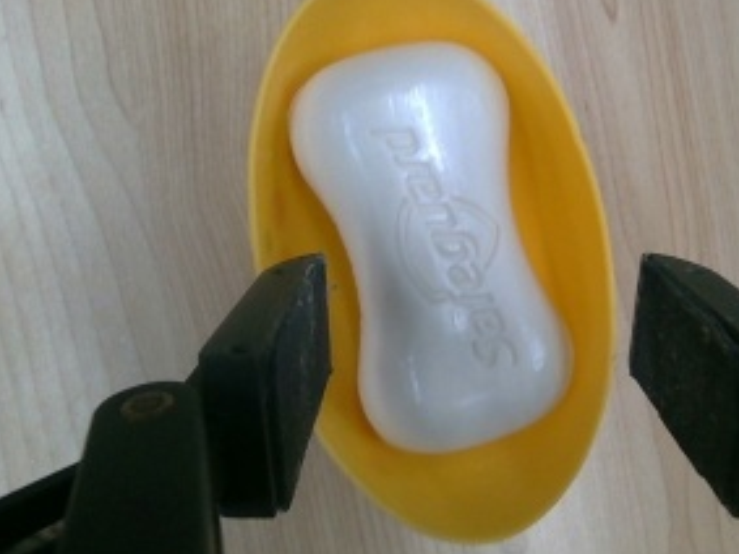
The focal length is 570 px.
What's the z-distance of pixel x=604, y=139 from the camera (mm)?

174 mm

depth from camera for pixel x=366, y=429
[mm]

133 mm

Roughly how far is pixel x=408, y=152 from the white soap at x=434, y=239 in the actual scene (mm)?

19 mm

